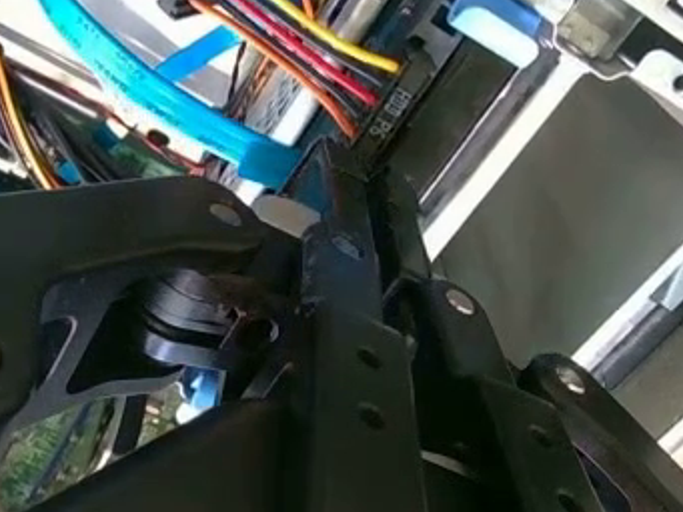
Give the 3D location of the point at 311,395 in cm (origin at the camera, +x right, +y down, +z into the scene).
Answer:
(-0.3, 1.5, 8.5)

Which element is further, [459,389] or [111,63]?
[111,63]

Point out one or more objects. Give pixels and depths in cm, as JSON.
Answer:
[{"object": "disk", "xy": [493, 5], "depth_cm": 14.2}]

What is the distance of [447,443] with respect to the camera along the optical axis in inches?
4.14

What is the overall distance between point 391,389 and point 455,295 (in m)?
0.042

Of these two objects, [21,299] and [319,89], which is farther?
[319,89]

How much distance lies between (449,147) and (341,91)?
0.025 meters

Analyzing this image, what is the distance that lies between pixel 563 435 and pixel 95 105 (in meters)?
0.211

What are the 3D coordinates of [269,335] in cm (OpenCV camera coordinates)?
(-1.0, 1.1, 11.4)

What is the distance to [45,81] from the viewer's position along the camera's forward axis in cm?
26.4

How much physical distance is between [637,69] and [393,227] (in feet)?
0.184

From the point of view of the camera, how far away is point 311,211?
0.449 feet

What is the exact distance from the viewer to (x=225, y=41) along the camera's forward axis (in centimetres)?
23.3

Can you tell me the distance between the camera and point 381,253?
0.459ft

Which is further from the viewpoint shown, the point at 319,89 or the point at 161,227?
the point at 319,89

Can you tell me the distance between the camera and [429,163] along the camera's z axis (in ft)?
0.545

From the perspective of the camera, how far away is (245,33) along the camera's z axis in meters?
0.160

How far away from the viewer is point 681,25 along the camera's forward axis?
5.39 inches
